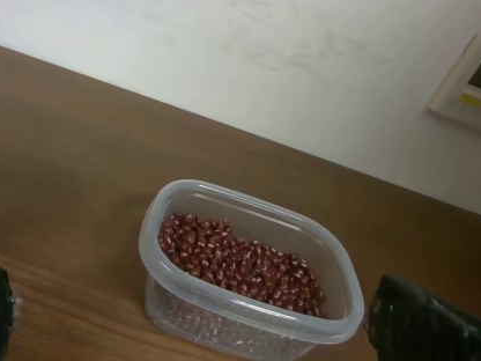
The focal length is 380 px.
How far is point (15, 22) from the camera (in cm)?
58.9
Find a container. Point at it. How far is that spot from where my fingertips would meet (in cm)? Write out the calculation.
Where the fingertips would meet: pixel (196, 290), depth ≈ 9.5 cm
Container: pixel (258, 331), depth ≈ 24.6 cm
Forward = object depth - fingertip depth = 24.6 - 9.5 = 15.1 cm
Right of the fingertips ≈ 4.1 cm
Down from the fingertips ≈ 8.3 cm
Distance = √(forward² + right² + down²) = √(15.1² + 4.1² + 8.3²) = 17.7 cm
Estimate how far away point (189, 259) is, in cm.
26.5
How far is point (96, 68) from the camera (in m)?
0.61
